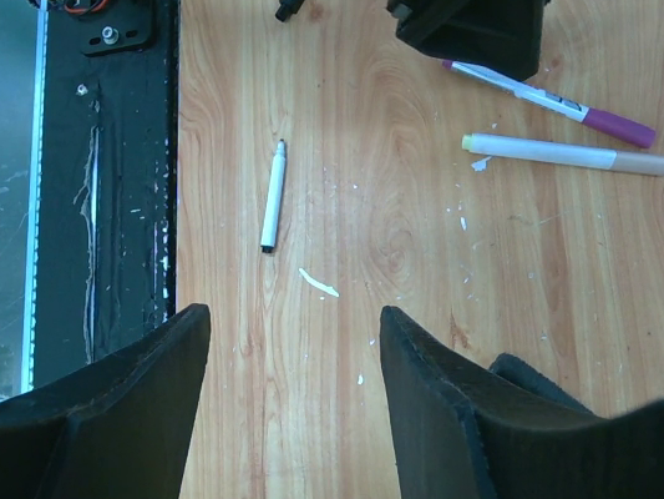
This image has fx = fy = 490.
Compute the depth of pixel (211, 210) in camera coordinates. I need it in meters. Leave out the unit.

0.366

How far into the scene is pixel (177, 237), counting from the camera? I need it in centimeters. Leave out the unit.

36.8

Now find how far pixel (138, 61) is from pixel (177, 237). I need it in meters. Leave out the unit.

0.155

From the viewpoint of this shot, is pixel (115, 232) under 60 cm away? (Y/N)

Y

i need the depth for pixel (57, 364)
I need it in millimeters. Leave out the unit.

369

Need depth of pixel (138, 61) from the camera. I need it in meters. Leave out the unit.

0.397

